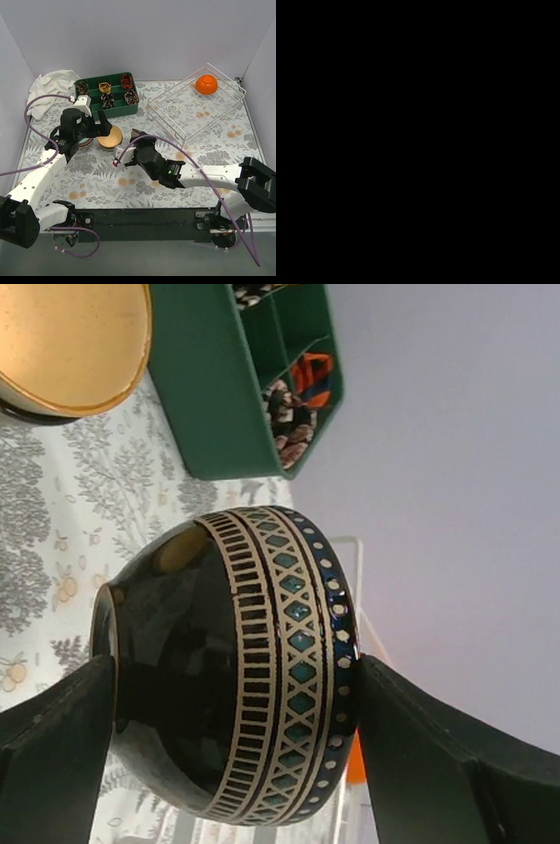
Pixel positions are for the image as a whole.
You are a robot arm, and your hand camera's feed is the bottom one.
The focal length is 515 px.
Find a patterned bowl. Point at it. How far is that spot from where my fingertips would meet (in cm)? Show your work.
Where the fingertips would meet: pixel (235, 666), depth ≈ 14.9 cm
Patterned bowl: pixel (241, 688), depth ≈ 13.2 cm
Ahead = object depth − fingertip depth = 13.2 − 14.9 = -1.7 cm
Right of the fingertips ≈ 0.1 cm
Down from the fingertips ≈ 0.3 cm
Straight-line distance = √(ahead² + right² + down²) = √((-1.7)² + 0.1² + 0.3²) = 1.7 cm
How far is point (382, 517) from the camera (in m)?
0.626
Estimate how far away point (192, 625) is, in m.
0.137
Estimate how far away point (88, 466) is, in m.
0.318
